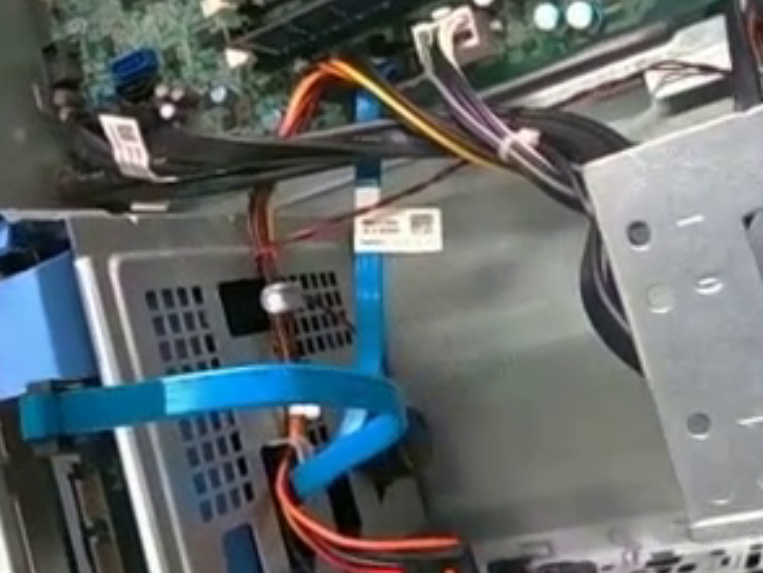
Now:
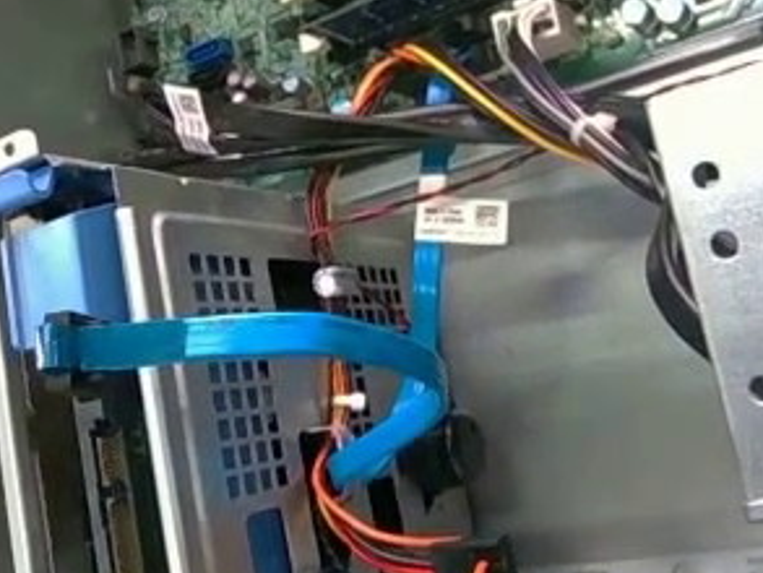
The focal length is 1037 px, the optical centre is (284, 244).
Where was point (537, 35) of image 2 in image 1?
[458, 46]
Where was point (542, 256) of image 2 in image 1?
[473, 249]
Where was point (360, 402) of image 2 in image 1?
[315, 412]
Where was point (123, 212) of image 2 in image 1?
[82, 261]
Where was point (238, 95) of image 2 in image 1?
[166, 107]
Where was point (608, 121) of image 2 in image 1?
[531, 136]
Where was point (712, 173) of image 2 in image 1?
[644, 231]
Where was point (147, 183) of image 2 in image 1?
[100, 227]
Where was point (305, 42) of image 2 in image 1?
[232, 56]
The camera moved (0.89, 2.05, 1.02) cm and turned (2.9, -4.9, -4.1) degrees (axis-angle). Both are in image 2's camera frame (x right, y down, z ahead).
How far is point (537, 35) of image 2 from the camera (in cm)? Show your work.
Same point in image 1: (458, 46)
Lens distortion: small
With the camera's turn undone = (458, 46) rotated by (-2.9, 4.9, 4.1) degrees = (561, 113)
Disparity in y = 113 - 35 = 78 px
Pixels from centre = 113 - 244 = -131 px
Depth = (focal length * move down - pixels from centre * move ahead) / disparity = (1037 * 2.05 - (-131) * 1.02) / 78 = (2125.85 - (-133.62)) / 78 = 2259.47 / 78 = 29.0 cm
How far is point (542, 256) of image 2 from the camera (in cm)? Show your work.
Same point in image 1: (473, 249)
Lens distortion: small
With the camera's turn undone = (473, 249) rotated by (-2.9, 4.9, 4.1) degrees = (564, 319)
Disparity in y = 319 - 256 = 63 px
Pixels from centre = 319 - 244 = 75 px
Depth = (focal length * move down - pixels from centre * move ahead) / disparity = (1037 * 2.05 - 75 * 1.02) / 63 = (2125.85 - 76.5) / 63 = 2049.35 / 63 = 32.5 cm
